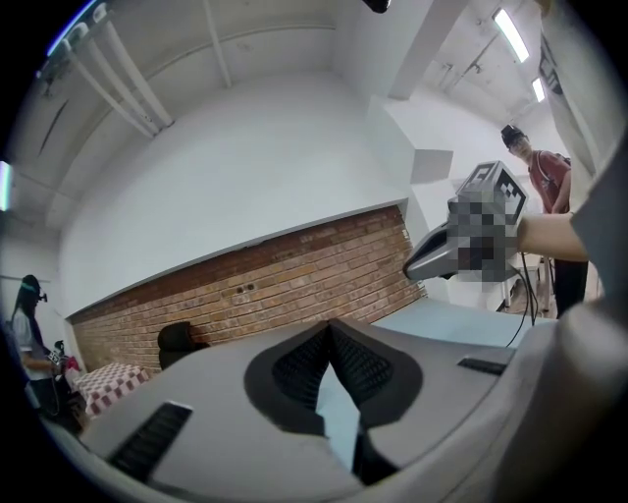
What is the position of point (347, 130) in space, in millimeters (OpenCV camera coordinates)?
(196, -798, 824)

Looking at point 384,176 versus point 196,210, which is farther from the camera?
point 384,176

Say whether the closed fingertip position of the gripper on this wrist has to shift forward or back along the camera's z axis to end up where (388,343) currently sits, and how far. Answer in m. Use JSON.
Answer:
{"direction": "back", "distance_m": 0.041}

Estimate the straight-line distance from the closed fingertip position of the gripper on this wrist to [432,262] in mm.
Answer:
155

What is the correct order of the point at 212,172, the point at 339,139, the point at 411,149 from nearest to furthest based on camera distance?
the point at 411,149 → the point at 212,172 → the point at 339,139

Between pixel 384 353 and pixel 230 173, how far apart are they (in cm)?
96.6

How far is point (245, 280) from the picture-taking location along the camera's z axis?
776mm

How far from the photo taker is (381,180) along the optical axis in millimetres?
789

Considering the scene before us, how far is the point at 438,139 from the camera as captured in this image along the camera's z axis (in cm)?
63.8

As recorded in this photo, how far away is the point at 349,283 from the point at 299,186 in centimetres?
60.2

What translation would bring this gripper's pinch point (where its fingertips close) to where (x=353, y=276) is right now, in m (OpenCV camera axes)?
(0.196, 0.104, 0.724)

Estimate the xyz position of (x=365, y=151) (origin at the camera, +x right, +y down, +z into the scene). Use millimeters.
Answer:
(295, -613, 809)

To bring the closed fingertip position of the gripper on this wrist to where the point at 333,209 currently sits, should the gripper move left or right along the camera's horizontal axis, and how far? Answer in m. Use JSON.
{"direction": "right", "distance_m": 0.067}

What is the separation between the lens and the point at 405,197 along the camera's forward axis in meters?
0.789

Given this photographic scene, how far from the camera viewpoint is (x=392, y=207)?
91.4 centimetres

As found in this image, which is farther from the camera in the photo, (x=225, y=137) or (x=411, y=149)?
(x=225, y=137)

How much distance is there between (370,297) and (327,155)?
2.845 feet

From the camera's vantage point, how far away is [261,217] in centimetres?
69.5

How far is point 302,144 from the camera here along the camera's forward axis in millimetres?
774

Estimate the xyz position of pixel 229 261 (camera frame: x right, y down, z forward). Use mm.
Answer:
(-516, 72, 778)

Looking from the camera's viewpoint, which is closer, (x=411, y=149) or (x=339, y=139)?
(x=411, y=149)

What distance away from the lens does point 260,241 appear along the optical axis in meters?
0.751

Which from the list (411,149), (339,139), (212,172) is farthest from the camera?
(339,139)

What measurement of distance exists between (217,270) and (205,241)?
201 millimetres

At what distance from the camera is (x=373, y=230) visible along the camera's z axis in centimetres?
88.1

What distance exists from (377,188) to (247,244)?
0.775 metres

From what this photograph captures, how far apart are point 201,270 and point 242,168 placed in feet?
2.123
